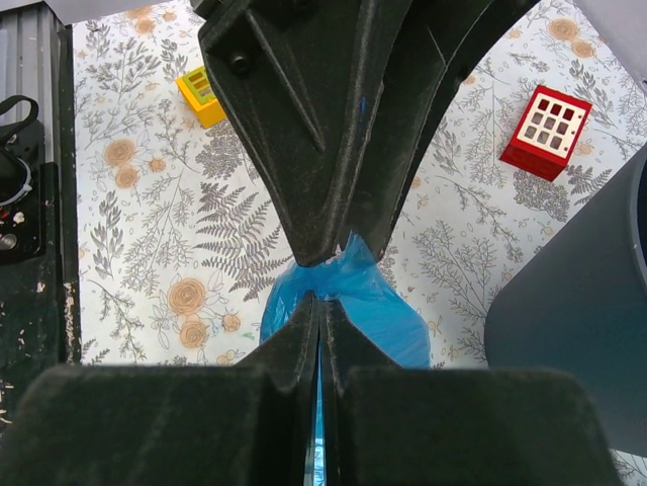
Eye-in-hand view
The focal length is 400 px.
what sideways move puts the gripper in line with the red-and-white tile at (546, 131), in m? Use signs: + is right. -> 0.245
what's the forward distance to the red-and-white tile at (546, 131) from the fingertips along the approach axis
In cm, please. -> 29.7
